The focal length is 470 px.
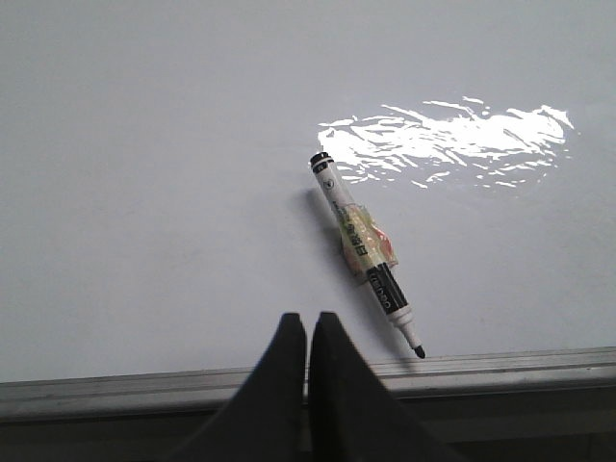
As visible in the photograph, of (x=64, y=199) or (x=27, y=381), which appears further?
(x=64, y=199)

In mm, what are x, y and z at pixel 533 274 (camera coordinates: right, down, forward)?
(144, 40, 306)

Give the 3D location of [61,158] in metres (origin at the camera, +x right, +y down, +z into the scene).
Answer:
(-0.166, -0.036, 0.320)

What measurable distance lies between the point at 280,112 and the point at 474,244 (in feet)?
0.532

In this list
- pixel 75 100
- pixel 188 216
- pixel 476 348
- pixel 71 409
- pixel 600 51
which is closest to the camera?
pixel 71 409

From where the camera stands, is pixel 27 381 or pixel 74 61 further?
pixel 74 61

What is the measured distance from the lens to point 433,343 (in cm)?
28.8

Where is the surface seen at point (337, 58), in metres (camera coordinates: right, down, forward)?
(0.022, -0.116, 0.360)

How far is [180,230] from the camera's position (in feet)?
1.002

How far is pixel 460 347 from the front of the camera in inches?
11.34

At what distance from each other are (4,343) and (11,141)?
13.4cm

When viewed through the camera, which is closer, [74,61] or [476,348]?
[476,348]

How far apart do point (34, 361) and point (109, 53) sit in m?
0.218

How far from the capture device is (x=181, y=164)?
323 millimetres

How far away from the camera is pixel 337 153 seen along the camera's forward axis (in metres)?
0.331

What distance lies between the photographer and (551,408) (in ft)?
0.928

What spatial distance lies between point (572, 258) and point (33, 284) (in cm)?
33.8

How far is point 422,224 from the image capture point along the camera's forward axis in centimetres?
31.5

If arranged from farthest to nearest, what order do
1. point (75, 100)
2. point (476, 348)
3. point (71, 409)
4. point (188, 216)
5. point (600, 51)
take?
point (600, 51), point (75, 100), point (188, 216), point (476, 348), point (71, 409)

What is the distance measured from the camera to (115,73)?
0.348 m

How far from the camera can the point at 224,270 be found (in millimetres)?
297

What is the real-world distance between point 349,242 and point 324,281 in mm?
32

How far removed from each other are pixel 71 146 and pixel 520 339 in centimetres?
31.5
